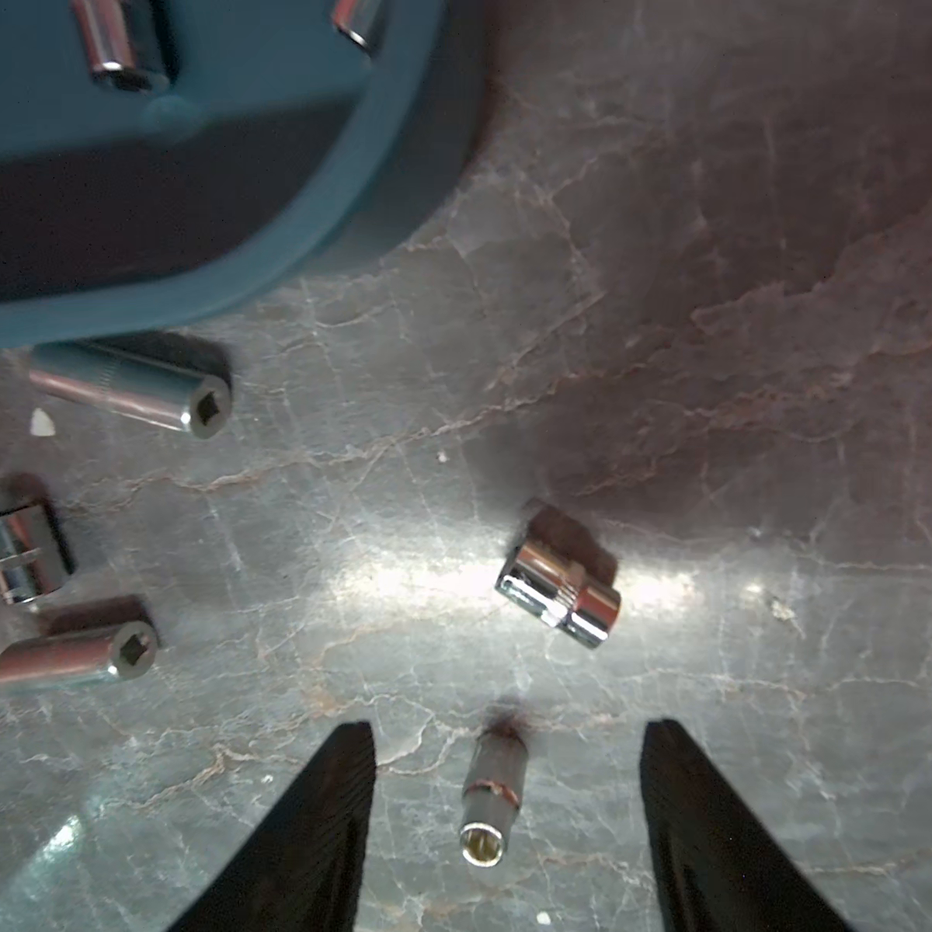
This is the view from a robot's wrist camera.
<question>how wide would u say the slim socket is
Answer in a sentence.</question>
<answer>The slim socket is roughly 1.6 cm across.</answer>
<question>How far from the camera would you say the tabletop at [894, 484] is? Answer in a sentence.</question>
<answer>The tabletop is at a depth of 12.3 cm.</answer>
